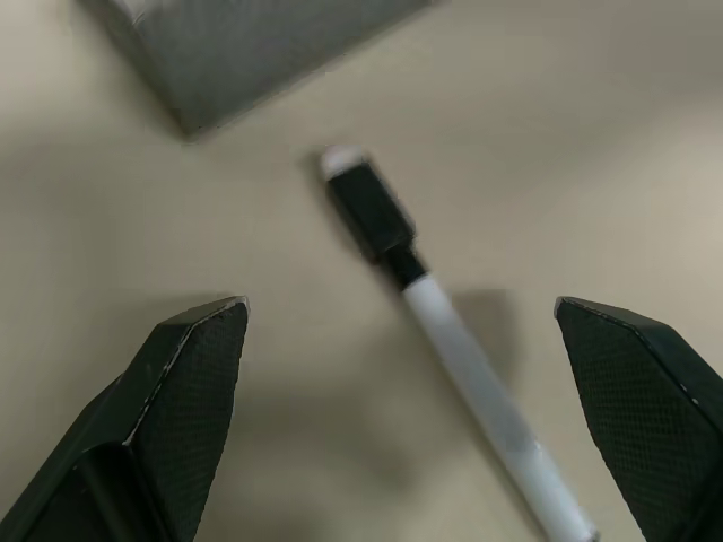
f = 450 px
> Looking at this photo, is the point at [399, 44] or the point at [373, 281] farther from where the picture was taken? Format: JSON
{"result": "point at [399, 44]"}
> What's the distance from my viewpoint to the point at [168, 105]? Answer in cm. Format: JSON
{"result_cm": 12.4}
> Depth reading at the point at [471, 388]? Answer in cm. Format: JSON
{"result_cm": 10.4}
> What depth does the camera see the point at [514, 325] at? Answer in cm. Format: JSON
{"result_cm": 11.2}
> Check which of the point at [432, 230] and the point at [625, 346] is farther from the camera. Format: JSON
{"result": "point at [432, 230]"}
